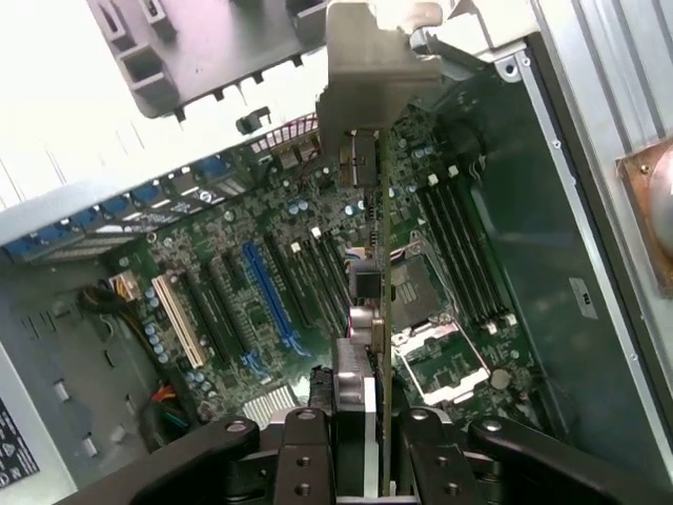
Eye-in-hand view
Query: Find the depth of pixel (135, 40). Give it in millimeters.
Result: Approx. 363 millimeters
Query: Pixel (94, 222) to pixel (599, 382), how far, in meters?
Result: Approx. 0.362 meters
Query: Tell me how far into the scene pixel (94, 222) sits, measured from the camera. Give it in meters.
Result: Approx. 0.257 meters
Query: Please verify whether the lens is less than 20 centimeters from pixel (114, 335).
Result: No
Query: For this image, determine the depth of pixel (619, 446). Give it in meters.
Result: Approx. 0.306 meters
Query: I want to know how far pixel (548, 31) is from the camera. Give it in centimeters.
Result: Approx. 40.7 centimeters
